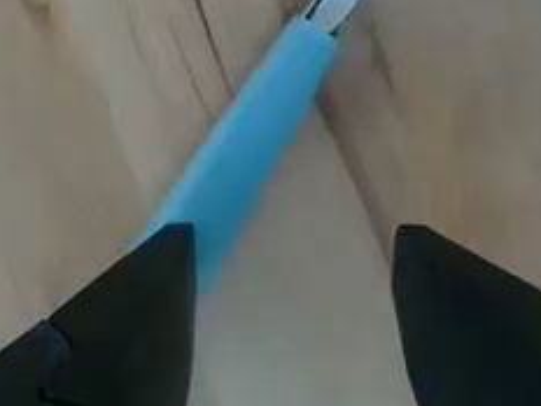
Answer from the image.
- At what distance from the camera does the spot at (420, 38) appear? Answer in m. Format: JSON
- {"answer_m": 0.117}
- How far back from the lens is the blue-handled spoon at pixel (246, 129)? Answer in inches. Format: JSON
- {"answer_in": 4.4}
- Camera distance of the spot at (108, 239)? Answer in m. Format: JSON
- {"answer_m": 0.118}
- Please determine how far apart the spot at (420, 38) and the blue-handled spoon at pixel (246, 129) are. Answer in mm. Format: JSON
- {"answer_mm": 31}
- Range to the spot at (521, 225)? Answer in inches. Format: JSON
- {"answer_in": 5.1}
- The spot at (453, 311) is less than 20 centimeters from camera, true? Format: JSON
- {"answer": true}
